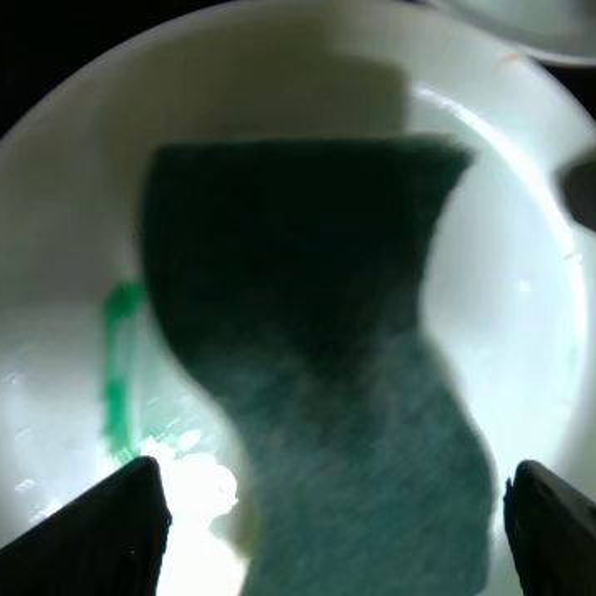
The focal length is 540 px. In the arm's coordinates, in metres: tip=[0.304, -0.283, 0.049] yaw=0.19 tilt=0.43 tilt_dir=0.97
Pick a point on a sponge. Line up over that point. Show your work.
Sponge: at (318, 331)
Going straight down, the gripper lands at: (299, 439)
Error right in the image ≈ 0.004 m
Error up in the image ≈ 0.024 m
Image right, in the arm's axes = (cos(yaw), sin(yaw)) = (cos(0.19), sin(0.19)) = (0.982, 0.189)
Image up, in the arm's axes = (-sin(yaw), cos(yaw)) = (-0.189, 0.982)
Move = error right · image right + error up · image up = 0.004 · (0.982, 0.189) + 0.024 · (-0.189, 0.982) = (-0.001, 0.024) m
Goal = tip + move = (0.304, -0.283) + (-0.001, 0.024) = (0.303, -0.259) m
Length of the move = √((-0.001)² + 0.024²) = 0.024 m
Lined up to begin with (within 0.02 m)? 0.024 ≥ 0.02, so no
